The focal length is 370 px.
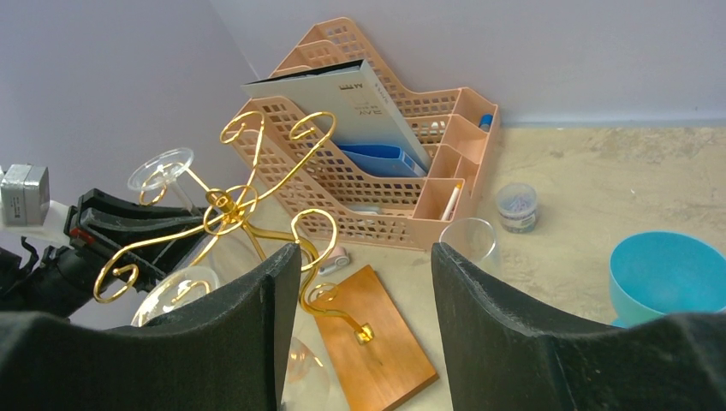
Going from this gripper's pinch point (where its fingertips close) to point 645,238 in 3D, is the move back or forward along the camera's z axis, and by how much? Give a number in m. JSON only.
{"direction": "forward", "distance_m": 0.186}

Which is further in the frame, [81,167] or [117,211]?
[81,167]

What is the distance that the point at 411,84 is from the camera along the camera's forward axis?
2.570ft

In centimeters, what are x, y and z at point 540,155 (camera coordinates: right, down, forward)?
(30.3, -10.0, 65.7)

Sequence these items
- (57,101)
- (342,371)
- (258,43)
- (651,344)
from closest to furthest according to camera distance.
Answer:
(651,344)
(342,371)
(57,101)
(258,43)

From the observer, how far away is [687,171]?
53.3cm

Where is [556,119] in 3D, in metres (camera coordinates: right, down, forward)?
(0.351, -0.174, 0.694)

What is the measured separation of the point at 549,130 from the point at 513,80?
0.378 feet

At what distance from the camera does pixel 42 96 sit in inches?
24.86

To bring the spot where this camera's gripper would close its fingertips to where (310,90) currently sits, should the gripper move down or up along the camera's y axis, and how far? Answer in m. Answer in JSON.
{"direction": "up", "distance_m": 0.187}

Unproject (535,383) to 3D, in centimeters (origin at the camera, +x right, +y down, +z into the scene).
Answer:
(2.6, 2.7, 5.8)

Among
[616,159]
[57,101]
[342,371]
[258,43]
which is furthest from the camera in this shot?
[258,43]

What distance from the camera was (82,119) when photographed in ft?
2.238

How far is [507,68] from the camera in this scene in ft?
2.181

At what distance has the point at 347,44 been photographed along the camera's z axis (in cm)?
72.5

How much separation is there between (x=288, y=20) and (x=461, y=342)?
84.8 cm

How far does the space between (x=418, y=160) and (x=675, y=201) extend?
1.200 ft

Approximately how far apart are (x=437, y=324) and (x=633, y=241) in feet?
0.909

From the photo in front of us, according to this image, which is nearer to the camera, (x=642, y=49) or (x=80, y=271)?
(x=80, y=271)

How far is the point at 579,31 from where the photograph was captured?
1.868ft

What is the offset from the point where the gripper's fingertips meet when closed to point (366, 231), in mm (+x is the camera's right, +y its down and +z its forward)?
(-4, 19, 493)

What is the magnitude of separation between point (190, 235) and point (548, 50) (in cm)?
60.7

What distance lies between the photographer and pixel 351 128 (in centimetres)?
57.6

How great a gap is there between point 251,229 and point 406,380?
0.290 m

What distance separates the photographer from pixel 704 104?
0.574 metres

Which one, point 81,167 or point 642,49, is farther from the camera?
point 81,167

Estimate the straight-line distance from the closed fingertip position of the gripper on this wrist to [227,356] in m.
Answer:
0.084
